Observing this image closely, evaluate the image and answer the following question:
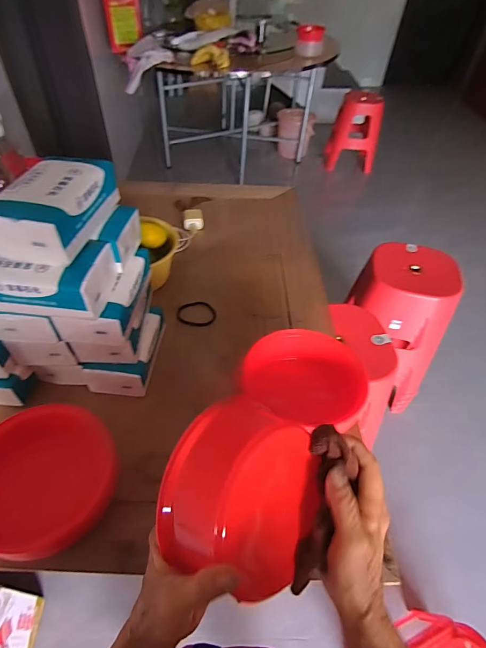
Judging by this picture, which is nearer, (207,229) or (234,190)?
(207,229)

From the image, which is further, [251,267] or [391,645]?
[251,267]

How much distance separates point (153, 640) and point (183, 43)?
2.88 meters

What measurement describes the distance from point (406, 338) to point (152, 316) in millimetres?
980

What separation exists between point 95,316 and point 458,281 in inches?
46.58

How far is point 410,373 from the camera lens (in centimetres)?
138.5

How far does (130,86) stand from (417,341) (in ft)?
7.28

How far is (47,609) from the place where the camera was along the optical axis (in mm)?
989

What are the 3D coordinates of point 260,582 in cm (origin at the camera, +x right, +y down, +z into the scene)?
(1.4, 20.5, 26.9)

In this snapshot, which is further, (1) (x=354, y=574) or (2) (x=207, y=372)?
(2) (x=207, y=372)

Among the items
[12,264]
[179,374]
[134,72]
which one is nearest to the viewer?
[12,264]

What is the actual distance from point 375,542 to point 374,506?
2.6 centimetres

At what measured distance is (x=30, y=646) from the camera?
3.020 ft

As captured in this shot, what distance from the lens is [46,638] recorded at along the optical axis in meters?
0.96

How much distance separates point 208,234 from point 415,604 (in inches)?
49.82

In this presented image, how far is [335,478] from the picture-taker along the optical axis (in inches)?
11.47

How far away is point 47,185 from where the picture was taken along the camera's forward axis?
15.89 inches

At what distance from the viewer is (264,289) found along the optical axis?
764 millimetres

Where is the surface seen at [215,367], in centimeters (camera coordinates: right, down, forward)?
(-4.8, 7.5, 61.2)

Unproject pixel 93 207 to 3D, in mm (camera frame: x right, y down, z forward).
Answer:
(-182, -140, 437)

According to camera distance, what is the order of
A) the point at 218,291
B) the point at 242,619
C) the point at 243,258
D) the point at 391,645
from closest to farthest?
1. the point at 391,645
2. the point at 218,291
3. the point at 243,258
4. the point at 242,619

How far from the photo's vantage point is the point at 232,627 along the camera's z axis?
37.51 inches

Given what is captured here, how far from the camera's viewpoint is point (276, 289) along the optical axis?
0.76 m
